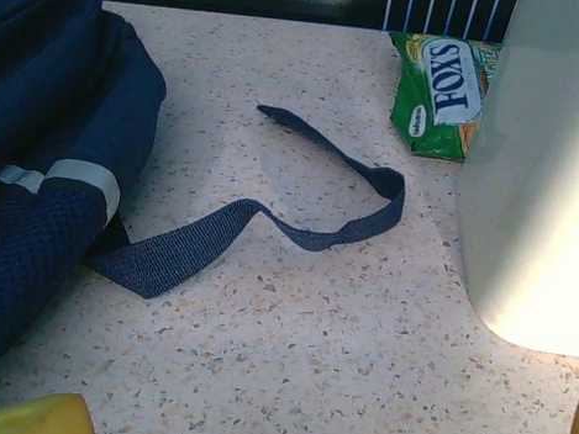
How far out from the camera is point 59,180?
18.3cm

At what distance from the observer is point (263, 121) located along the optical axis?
302 mm

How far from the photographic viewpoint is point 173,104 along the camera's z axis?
31.0 cm

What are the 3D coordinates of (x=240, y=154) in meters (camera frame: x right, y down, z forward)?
(-0.027, -0.035, 0.276)

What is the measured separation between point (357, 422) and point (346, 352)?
2.9cm

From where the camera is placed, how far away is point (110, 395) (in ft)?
0.568

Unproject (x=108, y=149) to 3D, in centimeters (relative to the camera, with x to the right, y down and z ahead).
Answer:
(-7.2, -2.7, 19.9)

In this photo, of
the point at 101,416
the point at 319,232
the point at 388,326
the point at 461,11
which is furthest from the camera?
the point at 461,11

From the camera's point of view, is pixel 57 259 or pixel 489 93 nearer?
pixel 57 259

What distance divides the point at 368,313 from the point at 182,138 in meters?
0.152

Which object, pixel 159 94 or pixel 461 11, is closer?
pixel 159 94

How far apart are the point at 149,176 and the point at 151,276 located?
0.078m

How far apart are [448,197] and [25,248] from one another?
199 millimetres

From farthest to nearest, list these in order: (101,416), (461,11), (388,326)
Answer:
(461,11) → (388,326) → (101,416)

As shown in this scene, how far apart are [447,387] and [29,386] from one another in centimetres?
15.3

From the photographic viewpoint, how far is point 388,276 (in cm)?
21.8

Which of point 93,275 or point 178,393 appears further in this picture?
point 93,275

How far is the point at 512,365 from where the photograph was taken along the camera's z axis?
0.613 ft

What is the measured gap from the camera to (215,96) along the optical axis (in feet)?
1.044

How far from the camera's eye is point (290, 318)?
7.85 inches

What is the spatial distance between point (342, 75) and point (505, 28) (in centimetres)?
18.4

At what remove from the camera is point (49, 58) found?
0.716ft

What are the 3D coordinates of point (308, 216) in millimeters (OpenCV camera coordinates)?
(10, 0, 243)
